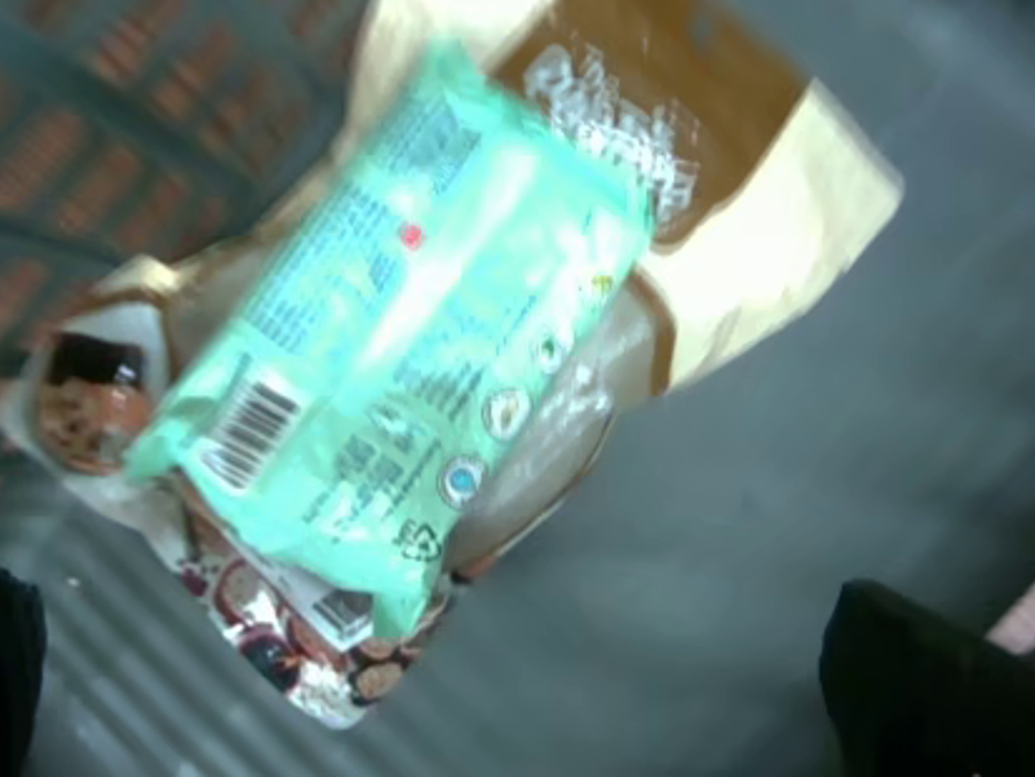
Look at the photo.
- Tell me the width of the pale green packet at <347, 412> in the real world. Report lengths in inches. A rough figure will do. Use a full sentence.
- Edge to edge, the pale green packet at <347, 412> spans 3 in.
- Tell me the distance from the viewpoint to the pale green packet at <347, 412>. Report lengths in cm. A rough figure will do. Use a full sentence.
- In camera coordinates, the pale green packet at <347, 412> has a depth of 19 cm.
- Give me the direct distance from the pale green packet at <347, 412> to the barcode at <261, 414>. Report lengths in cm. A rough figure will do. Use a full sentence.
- distance from the pale green packet at <347, 412> to the barcode at <261, 414> is roughly 2 cm
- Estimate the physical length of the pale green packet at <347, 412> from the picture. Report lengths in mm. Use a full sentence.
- Physically, the pale green packet at <347, 412> is about 122 mm in length.
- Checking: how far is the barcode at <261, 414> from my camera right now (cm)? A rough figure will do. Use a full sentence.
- From where the picture was taken, the barcode at <261, 414> is about 19 cm away.
